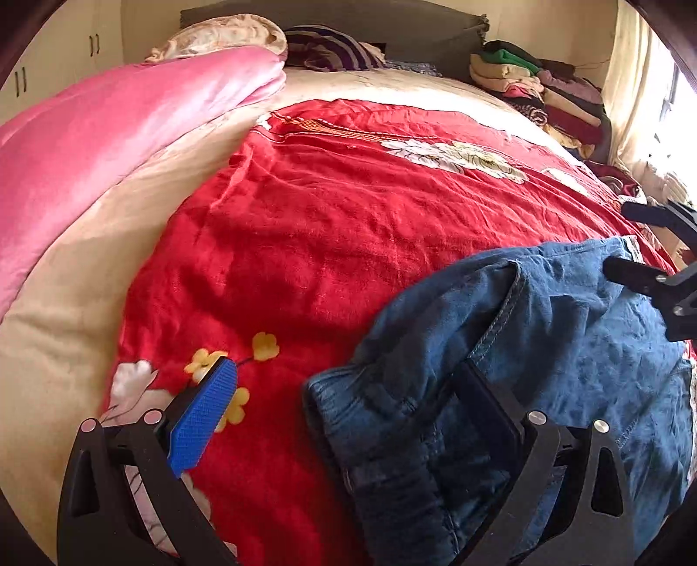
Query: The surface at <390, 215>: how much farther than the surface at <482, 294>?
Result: 49 millimeters
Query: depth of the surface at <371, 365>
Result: 110 millimeters
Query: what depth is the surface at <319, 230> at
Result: 157 millimeters
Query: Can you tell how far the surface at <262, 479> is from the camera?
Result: 84 millimeters
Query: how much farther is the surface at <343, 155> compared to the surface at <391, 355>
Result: 142 millimeters
